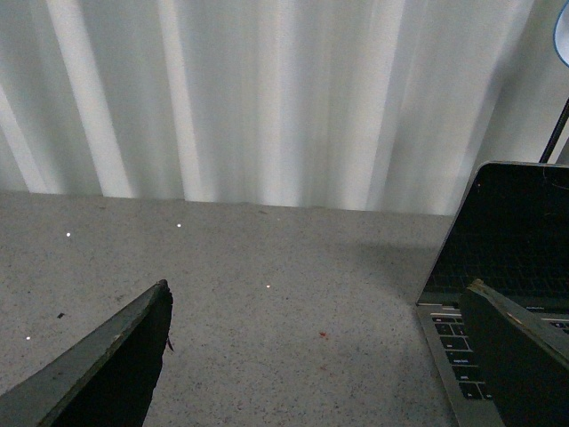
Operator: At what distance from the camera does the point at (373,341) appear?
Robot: The point at (373,341) sits about 399 mm away.
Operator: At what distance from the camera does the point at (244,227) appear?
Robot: The point at (244,227) sits about 587 mm away.
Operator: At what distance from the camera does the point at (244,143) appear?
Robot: The point at (244,143) sits about 607 mm away.
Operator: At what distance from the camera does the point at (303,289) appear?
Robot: The point at (303,289) sits about 466 mm away.
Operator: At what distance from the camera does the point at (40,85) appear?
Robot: The point at (40,85) sits about 580 mm away.
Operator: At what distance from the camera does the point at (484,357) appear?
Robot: The point at (484,357) sits about 89 mm away.
